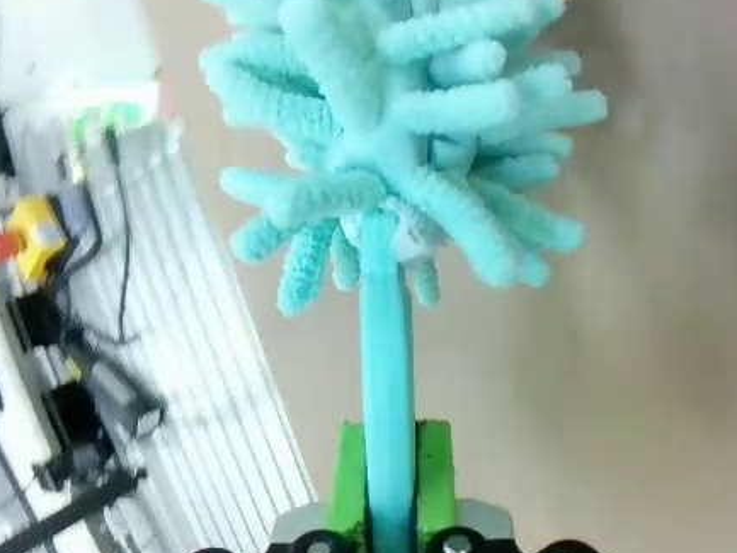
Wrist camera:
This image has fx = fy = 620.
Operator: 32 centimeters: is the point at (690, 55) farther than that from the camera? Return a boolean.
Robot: false
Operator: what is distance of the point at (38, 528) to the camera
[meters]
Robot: 0.444 meters
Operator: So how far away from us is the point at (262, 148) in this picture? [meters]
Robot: 0.296 meters
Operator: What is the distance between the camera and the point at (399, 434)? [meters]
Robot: 0.115 meters
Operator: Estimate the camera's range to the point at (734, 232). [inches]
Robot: 7.4 inches
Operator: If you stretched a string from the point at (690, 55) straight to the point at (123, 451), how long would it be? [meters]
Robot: 0.759 meters
